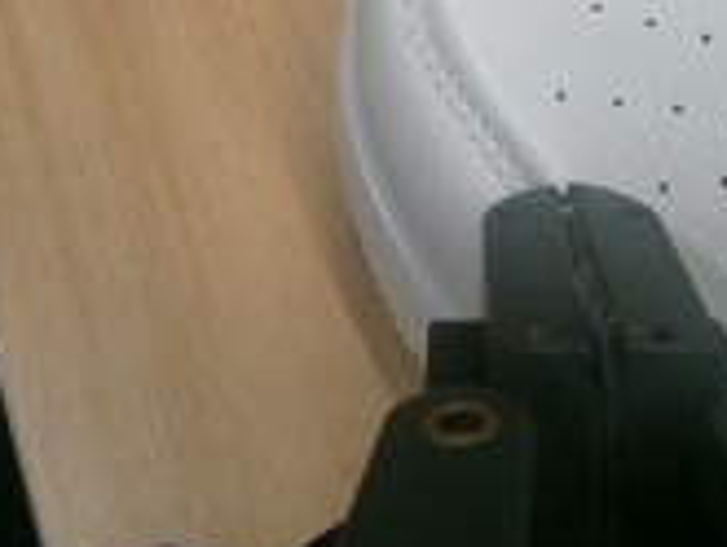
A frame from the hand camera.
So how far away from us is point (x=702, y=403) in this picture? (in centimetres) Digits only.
7.7
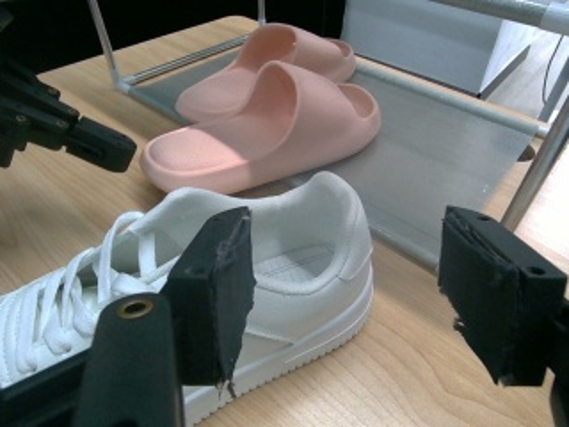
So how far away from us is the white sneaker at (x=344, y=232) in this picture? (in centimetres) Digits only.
20.8
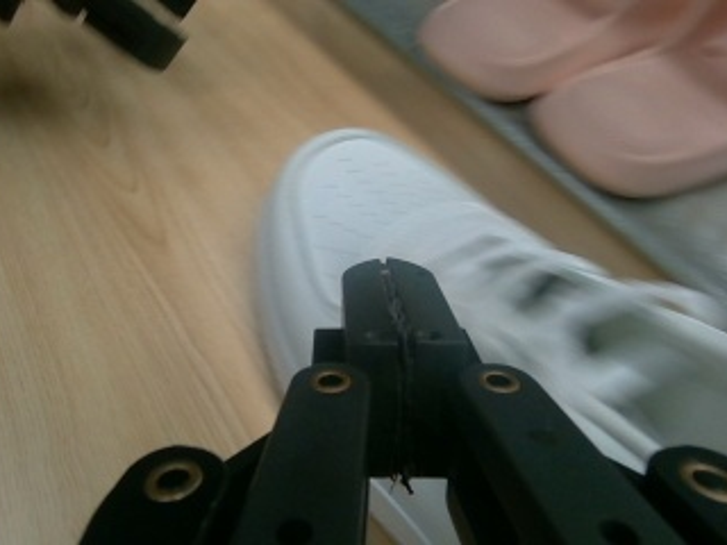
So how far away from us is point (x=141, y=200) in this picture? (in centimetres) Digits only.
24.6
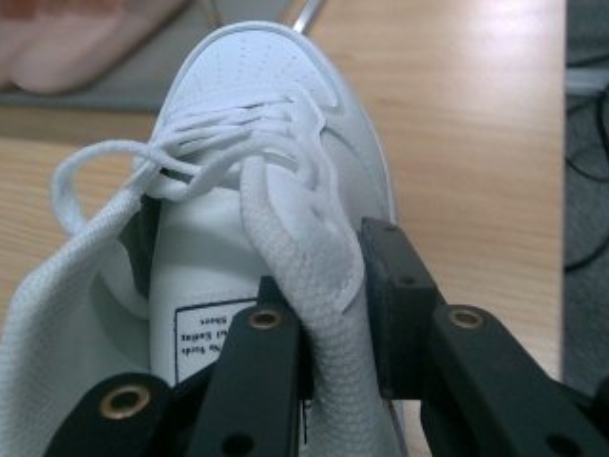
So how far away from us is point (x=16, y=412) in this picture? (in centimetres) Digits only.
7.6
